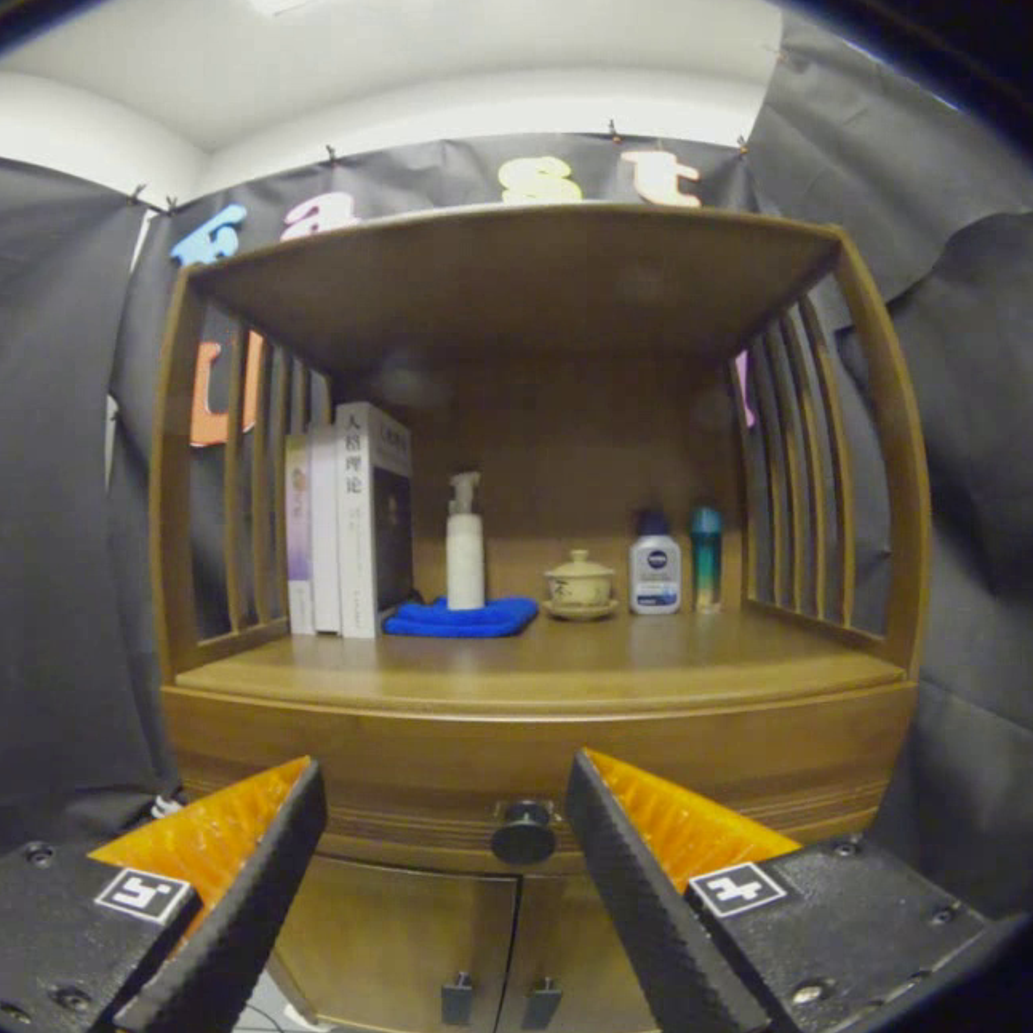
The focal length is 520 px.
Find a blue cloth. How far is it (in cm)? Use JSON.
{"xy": [501, 619], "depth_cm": 49.3}
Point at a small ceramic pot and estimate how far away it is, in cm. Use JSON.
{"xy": [579, 579], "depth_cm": 53.7}
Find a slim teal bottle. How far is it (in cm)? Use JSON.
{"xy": [707, 523], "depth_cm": 54.7}
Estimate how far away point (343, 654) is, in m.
0.425
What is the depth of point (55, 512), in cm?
82.6
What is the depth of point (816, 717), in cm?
23.8
